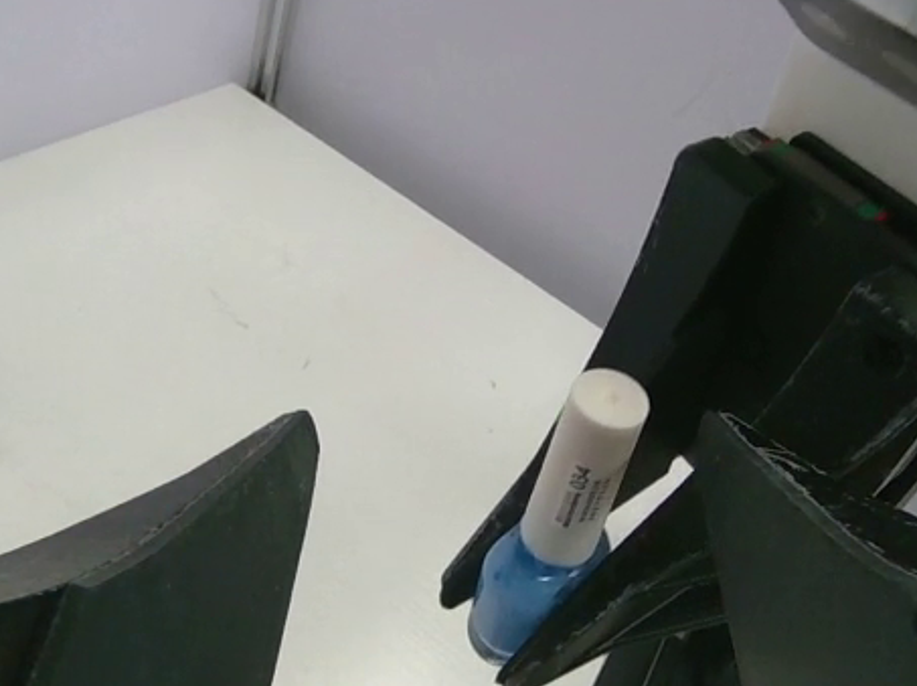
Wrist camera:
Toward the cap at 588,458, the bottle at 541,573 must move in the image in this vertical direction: up.
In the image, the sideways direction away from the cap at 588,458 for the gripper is left.
